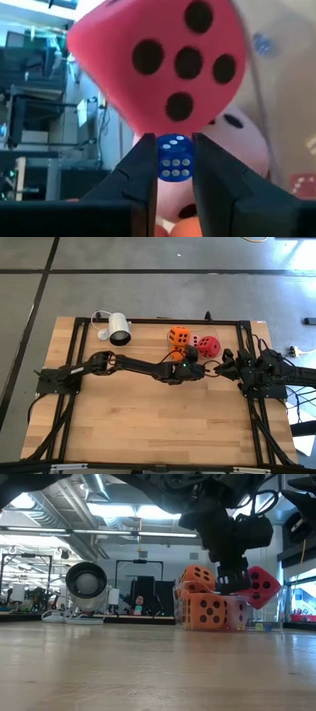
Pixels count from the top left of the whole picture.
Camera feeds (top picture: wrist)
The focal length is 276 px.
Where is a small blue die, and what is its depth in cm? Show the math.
Location: (175, 157)
Edges: (174, 134), (176, 182)
Apparent span = √((176 - 174)² + (182 - 134)²) = 48 px
Actual span ≈ 1.7 cm
Depth = focal length · actual span / apparent span = 276 · 1.7 / 48 = 9.8 cm
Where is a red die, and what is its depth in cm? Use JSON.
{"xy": [161, 53], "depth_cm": 14.0}
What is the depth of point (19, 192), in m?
2.583
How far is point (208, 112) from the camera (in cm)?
16.1
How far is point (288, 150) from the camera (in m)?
0.205
